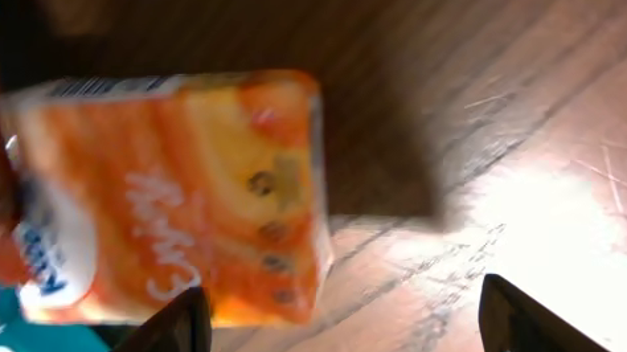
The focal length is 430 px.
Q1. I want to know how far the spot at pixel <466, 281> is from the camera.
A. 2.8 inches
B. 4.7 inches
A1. B

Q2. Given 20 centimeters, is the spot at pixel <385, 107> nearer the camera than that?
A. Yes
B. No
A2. A

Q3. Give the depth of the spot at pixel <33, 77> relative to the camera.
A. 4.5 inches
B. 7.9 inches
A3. A

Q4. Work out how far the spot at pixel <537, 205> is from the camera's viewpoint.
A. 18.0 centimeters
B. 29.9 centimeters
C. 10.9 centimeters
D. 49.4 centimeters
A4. C

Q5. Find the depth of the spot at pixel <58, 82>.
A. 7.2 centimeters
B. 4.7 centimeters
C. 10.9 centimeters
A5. C

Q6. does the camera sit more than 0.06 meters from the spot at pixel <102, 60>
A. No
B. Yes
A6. B

